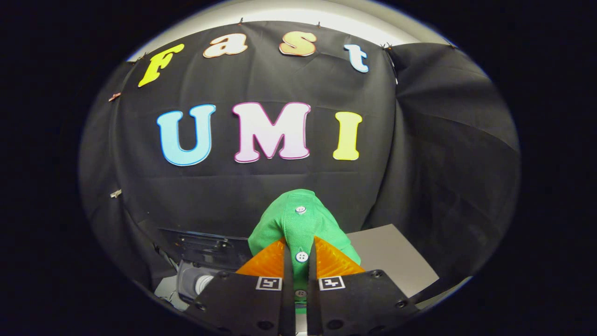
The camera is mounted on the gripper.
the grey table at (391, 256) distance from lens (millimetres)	286
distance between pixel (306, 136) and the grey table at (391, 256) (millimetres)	663
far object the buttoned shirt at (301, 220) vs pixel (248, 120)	pixel (248, 120)
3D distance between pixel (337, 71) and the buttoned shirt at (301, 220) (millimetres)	862
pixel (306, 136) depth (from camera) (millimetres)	721
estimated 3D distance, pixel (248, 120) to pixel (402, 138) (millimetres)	871
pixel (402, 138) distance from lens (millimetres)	767
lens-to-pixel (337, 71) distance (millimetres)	624
